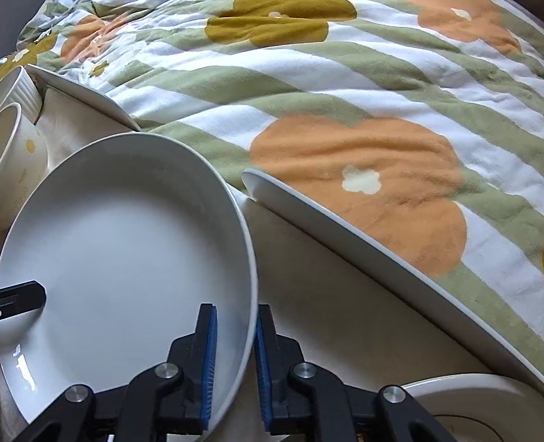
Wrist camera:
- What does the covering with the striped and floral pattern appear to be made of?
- Woven fabric
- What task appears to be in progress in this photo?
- Handling dishes
- So how far is the flowered quilt at column 326, row 57 from the point at column 463, row 227? Roughly is fine.
- Roughly 32 centimetres.
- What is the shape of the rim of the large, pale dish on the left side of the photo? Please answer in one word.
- Round
- How far into the scene is the flowered quilt at column 326, row 57, counting from the camera? Roughly is fine.
- Roughly 41 centimetres.
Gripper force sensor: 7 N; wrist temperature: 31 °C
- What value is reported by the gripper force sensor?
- The gripper force sensor reports 7 N.
- How far into the scene is the point at column 63, row 201, counting from the camera? Roughly is fine.
- Roughly 15 centimetres.
